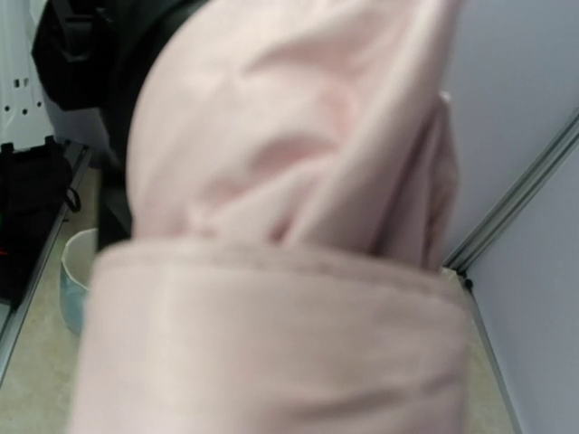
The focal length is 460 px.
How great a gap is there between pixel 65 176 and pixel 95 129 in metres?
0.262

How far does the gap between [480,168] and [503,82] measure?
0.172m

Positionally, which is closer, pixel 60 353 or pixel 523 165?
pixel 60 353

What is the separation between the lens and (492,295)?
84.1 centimetres

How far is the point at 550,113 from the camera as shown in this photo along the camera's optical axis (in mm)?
733

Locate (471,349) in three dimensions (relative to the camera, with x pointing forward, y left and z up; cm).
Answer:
(73.7, -31.8, -22.5)

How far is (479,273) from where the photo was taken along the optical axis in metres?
0.892

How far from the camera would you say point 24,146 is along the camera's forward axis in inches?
16.64

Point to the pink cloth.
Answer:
(289, 271)

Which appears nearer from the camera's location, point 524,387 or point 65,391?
point 65,391

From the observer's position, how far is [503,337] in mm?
782

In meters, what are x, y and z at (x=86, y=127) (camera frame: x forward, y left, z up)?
(0.699, 0.318, 0.145)

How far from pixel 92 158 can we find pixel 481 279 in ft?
2.495

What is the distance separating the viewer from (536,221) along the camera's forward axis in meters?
0.789

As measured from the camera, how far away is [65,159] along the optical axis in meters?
0.472

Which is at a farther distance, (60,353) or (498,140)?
(498,140)

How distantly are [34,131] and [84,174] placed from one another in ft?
0.820

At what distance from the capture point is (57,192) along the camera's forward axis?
0.466m
